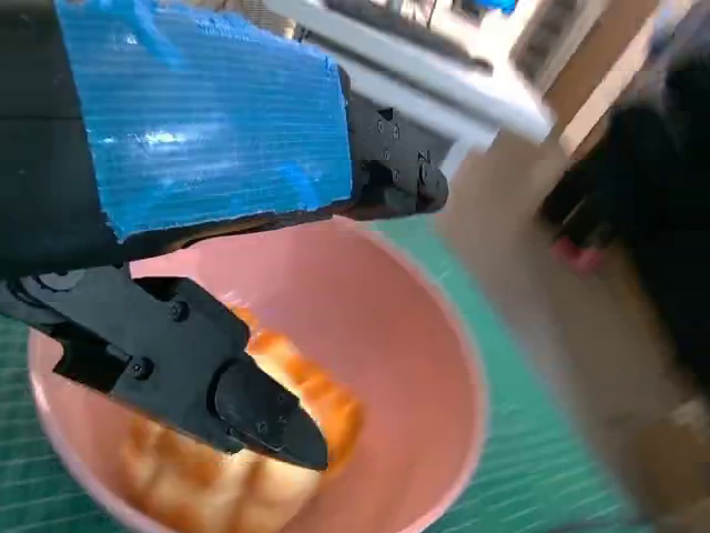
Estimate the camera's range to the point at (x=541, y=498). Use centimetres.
~29.4 cm

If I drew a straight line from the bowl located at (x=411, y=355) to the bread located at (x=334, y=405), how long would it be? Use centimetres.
~5.8 cm

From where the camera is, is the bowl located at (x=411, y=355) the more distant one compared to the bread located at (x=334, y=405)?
yes

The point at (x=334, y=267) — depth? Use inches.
~10.8 in

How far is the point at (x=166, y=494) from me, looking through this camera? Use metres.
~0.155 m

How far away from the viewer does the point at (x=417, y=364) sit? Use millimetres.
~245 mm

